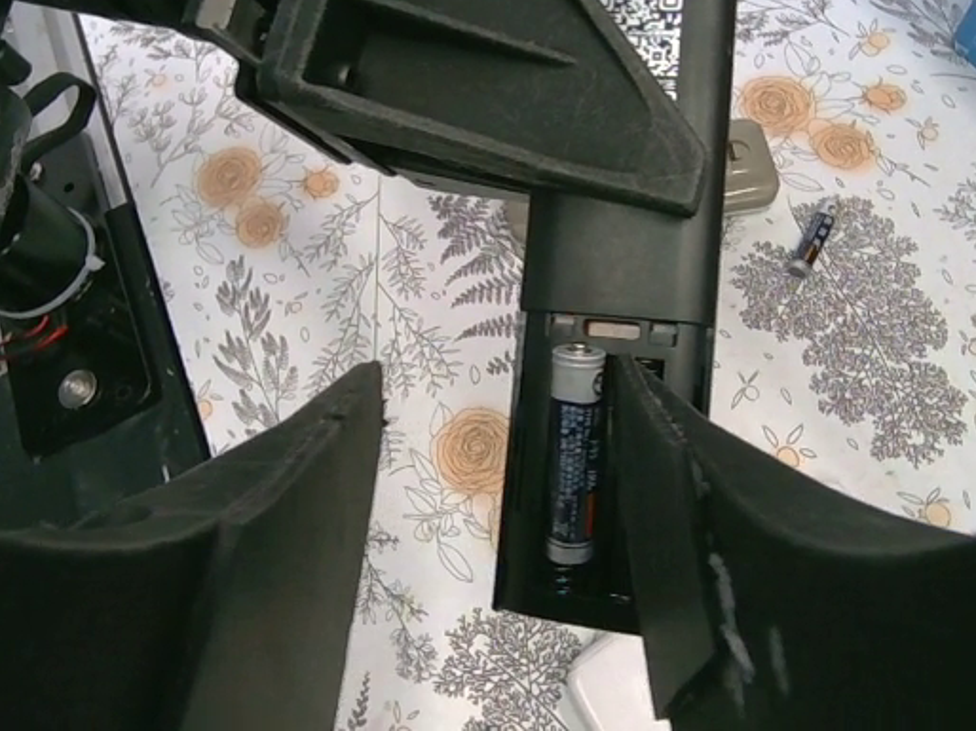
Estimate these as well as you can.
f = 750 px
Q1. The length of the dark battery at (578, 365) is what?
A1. Approximately 1.6 inches.

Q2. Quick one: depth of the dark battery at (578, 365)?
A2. Approximately 5.6 inches.

